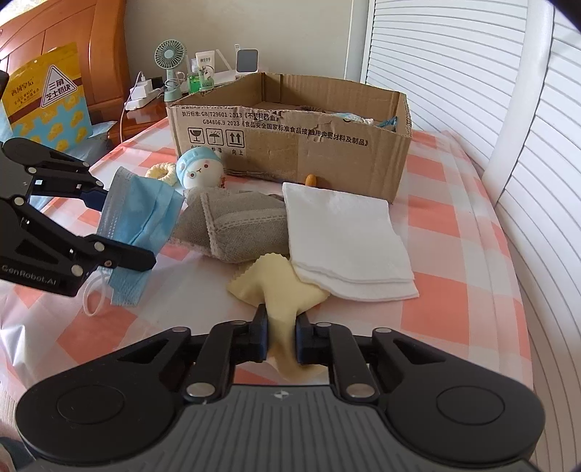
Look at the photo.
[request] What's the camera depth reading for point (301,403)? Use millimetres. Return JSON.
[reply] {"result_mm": 56}
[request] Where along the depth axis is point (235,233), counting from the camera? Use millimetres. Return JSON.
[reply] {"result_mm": 188}
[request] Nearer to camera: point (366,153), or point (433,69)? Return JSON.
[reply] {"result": "point (366,153)"}
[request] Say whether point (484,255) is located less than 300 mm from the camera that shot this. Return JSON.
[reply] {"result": true}
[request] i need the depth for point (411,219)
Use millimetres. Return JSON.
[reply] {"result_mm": 238}
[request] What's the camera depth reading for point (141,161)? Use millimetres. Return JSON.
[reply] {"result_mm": 318}
